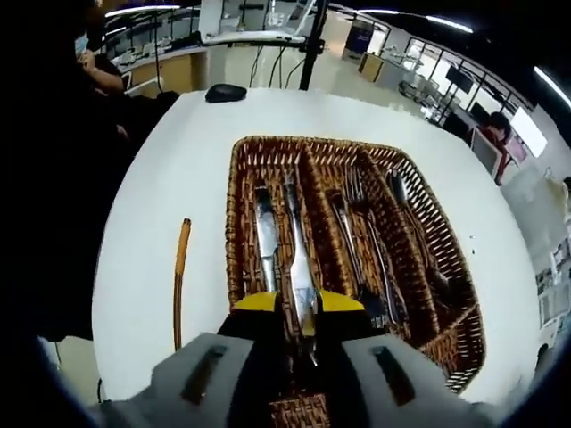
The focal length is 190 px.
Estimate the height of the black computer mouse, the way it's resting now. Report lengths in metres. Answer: 0.032 m.
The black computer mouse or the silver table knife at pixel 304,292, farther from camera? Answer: The black computer mouse.
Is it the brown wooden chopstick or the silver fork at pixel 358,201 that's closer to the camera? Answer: The brown wooden chopstick.
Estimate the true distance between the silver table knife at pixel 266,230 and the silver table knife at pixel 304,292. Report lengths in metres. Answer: 0.076 m.
